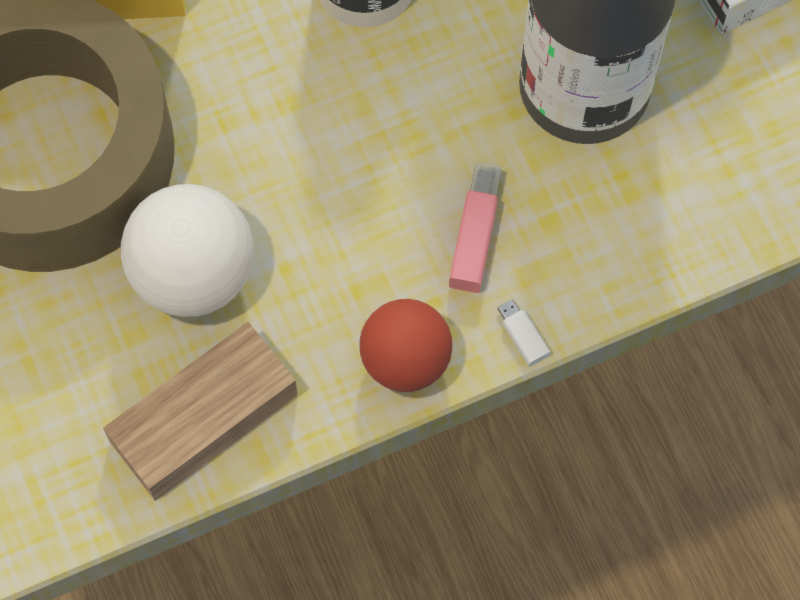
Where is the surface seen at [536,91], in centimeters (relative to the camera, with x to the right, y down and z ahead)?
(6.0, -9.1, 95.6)

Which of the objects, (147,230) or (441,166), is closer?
(147,230)

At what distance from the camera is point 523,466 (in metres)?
1.575

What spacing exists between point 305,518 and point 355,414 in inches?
24.98

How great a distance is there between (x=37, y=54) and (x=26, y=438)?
0.172 meters

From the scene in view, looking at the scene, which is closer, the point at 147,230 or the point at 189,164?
the point at 147,230

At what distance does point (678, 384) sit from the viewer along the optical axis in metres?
1.595

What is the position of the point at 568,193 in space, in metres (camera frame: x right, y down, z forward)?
(0.075, -0.048, 0.973)

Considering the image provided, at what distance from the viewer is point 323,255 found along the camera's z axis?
0.963 m

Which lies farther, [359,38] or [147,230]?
[359,38]

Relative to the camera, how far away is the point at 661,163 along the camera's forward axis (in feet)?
3.207

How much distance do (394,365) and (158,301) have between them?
0.339 feet

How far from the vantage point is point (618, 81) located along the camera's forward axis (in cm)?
91.9

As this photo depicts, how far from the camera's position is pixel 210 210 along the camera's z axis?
914 mm

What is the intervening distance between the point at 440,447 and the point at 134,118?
0.688 meters

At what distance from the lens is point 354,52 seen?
99.5cm

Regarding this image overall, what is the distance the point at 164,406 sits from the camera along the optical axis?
918 mm

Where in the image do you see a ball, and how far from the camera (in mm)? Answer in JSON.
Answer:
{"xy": [187, 250], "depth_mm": 906}
